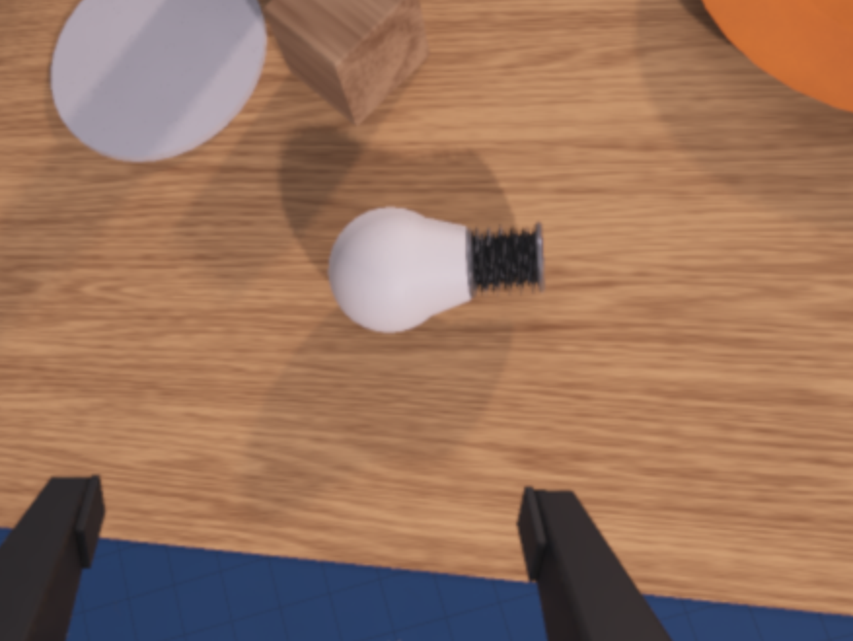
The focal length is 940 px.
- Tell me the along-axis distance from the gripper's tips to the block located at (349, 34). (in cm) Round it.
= 24
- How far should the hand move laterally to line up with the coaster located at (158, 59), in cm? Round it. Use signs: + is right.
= -7
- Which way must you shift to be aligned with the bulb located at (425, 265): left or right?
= right
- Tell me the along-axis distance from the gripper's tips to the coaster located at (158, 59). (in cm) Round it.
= 30
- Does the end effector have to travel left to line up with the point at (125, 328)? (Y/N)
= Y
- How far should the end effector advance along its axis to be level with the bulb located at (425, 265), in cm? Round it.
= 17
